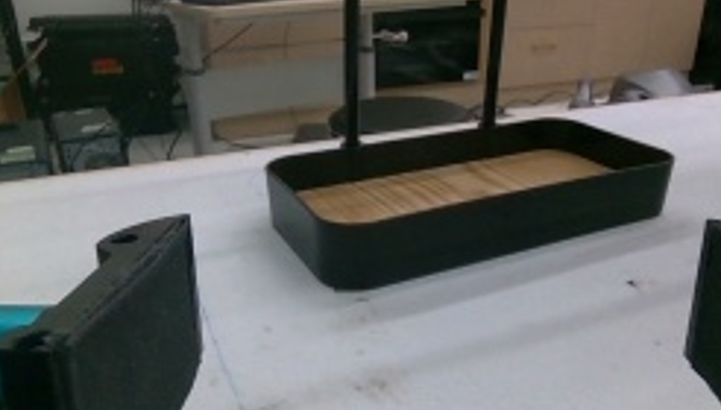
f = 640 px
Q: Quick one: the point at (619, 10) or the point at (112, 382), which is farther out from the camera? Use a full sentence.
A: Of the point at (112, 382) and the point at (619, 10), the one with the larger depth is the point at (619, 10).
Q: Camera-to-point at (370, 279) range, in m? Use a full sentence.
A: From the viewpoint of this photo, the point at (370, 279) is 0.263 meters away.
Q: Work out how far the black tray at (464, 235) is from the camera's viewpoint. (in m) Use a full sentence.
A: The distance between the lens and the black tray at (464, 235) is 0.275 meters.
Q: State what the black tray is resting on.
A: On a white tabletop
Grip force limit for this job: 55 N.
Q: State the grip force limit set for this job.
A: The grip force limit is 55 N.
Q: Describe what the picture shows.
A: A black, round-cornered tray with a wood-look base sits on a white surface between two dark gripper fingers, with cabinets and equipment in the background.
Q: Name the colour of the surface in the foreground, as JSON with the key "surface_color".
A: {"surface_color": "white"}
